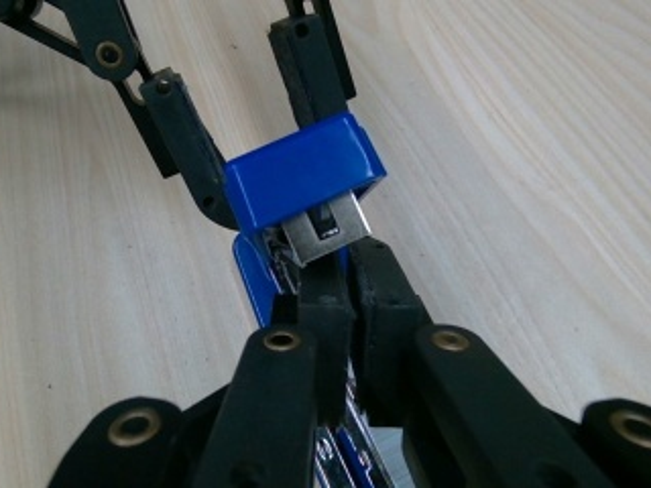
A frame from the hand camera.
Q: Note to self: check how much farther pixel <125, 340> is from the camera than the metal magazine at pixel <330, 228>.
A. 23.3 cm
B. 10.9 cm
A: B.
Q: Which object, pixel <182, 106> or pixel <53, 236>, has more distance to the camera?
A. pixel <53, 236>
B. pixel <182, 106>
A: A.
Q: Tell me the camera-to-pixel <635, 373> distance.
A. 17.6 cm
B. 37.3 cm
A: A.
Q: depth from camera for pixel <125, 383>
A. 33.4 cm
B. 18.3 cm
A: B.
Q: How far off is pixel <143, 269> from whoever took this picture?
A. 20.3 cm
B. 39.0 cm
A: A.
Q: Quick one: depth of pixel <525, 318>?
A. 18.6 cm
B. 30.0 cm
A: A.
